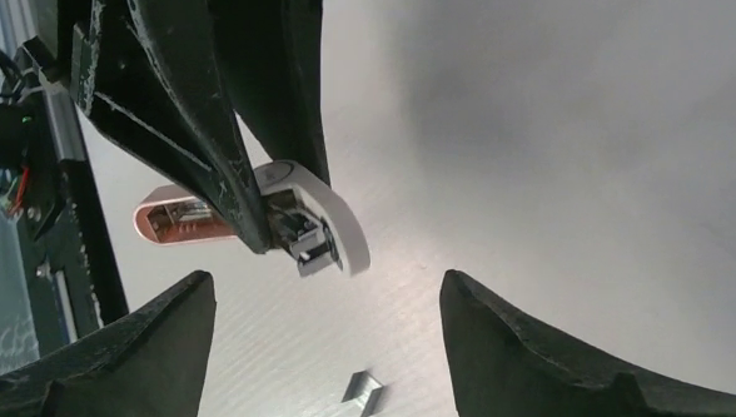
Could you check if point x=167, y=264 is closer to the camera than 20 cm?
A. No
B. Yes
A.
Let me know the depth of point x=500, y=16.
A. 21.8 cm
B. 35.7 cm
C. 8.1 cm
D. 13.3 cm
A.
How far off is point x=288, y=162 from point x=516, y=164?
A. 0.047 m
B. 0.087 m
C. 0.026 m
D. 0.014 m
B.
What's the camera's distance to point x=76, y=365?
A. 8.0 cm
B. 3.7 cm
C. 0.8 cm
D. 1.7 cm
A.
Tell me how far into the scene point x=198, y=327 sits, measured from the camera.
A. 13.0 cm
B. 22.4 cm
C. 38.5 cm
A.
